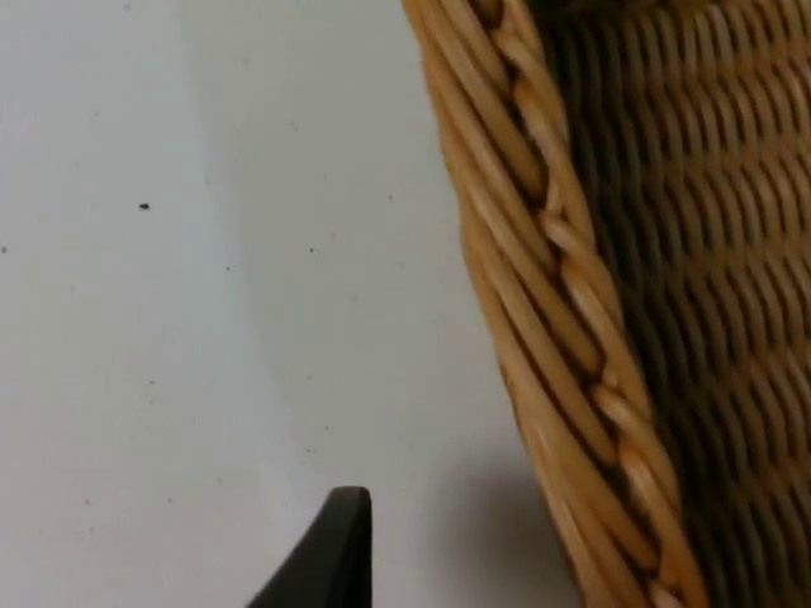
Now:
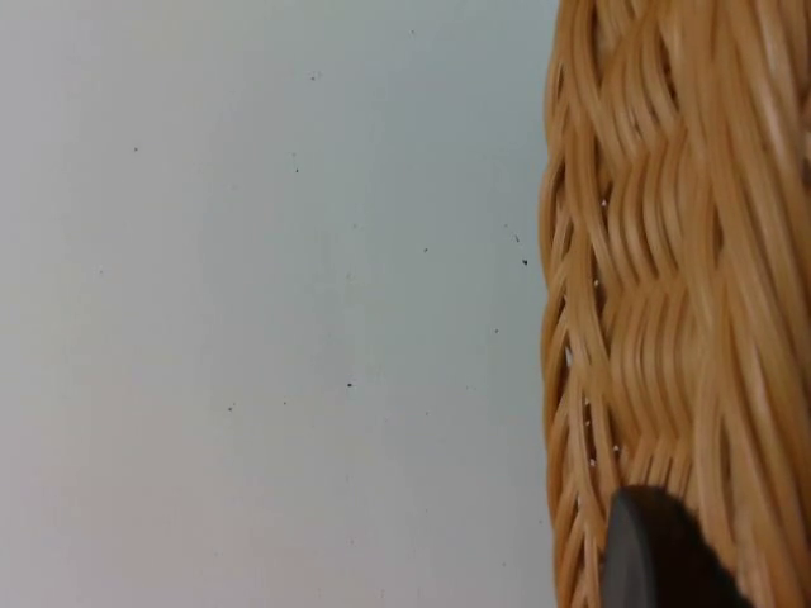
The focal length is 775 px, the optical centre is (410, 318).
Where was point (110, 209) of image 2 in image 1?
out of view
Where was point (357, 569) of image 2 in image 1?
[191, 556]
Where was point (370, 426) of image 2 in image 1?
[197, 289]
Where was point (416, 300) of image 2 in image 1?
[272, 56]
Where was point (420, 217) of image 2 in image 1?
out of view
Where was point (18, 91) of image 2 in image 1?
out of view
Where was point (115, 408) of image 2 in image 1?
out of view
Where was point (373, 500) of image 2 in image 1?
[214, 425]
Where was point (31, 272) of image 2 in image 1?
out of view
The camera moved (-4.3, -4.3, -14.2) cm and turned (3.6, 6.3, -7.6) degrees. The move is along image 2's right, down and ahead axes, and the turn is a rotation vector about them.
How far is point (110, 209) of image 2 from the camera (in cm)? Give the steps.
Match in image 1: out of view, so can't triangulate
Estimated depth ≈ 27.0 cm
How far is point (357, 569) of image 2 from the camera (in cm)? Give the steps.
Match in image 1: (191, 556)
Lens distortion: small
Without the rotation = (191, 556) rotated by (-3.6, -6.3, 7.6) degrees = (55, 582)
Disparity in x = 55 − 357 = -302 px
Pixels from centre = 55 − 410 = -355 px
Depth = (focal length × move right − pixels from centre × move ahead) / disparity = (775 × (-4.3) − (-355) × (-14.2)) / (-302) = (-3332.5 − 5041) / (-302) = -8373.5 / (-302) = 27.7 cm
